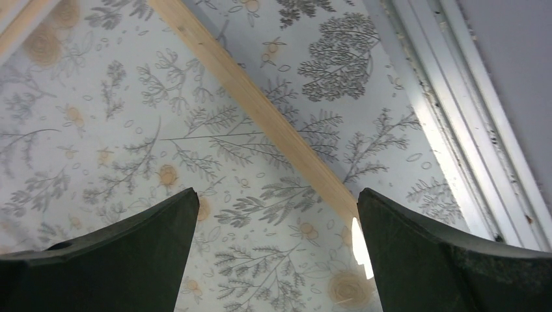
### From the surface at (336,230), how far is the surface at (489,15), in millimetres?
Around 188 mm.

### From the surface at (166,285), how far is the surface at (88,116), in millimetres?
Around 220 mm.

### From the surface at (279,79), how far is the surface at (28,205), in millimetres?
Around 304 mm.

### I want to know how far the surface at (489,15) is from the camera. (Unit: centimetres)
Around 18.0 cm.

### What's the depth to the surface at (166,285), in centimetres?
Around 10.8 cm.

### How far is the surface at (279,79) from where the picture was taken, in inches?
Around 8.6 in.

